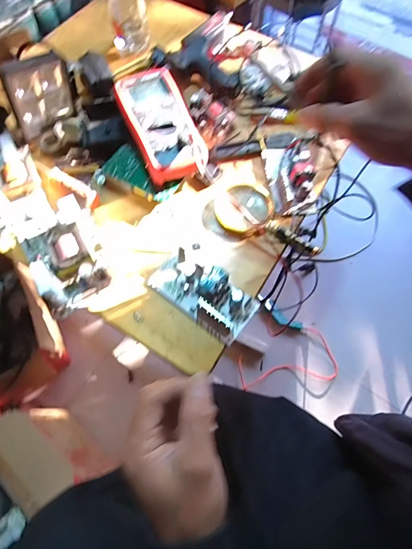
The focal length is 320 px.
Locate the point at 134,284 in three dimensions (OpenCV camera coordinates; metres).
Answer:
(-0.102, 0.015, 0.461)

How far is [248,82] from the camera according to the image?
24.38 inches

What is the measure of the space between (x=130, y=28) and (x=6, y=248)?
49.8 centimetres

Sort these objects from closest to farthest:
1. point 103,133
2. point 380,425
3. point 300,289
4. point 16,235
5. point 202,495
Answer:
point 202,495
point 380,425
point 16,235
point 103,133
point 300,289

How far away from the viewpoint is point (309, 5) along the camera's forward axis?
1.10m

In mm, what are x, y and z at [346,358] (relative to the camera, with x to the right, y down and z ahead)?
(424, 256, 976)

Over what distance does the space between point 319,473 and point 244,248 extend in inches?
14.52

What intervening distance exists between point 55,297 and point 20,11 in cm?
115.4

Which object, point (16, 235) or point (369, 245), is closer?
point (16, 235)

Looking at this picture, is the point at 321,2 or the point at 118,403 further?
the point at 321,2

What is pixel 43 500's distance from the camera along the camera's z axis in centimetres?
51.0

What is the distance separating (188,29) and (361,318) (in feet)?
2.96

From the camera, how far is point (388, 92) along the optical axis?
0.896 feet

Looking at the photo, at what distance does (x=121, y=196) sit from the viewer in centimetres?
51.7

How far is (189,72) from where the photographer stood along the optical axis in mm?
600

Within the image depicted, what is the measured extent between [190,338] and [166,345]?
0.107 ft

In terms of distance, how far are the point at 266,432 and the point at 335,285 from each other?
61.8 centimetres

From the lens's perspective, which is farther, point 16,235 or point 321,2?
point 321,2

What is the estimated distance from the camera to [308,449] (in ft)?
1.75

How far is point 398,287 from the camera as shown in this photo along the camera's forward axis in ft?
3.24

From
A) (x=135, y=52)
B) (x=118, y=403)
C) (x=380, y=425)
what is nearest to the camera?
(x=380, y=425)

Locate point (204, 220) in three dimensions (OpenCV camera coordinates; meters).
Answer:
(-0.003, -0.085, 0.507)

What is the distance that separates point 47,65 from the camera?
508mm
